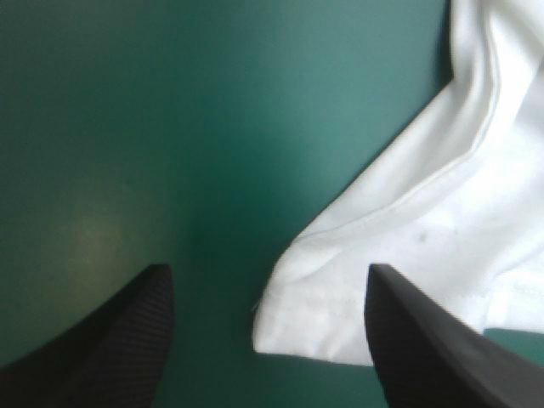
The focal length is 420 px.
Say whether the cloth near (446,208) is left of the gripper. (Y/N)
N
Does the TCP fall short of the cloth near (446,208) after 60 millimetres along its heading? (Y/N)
N
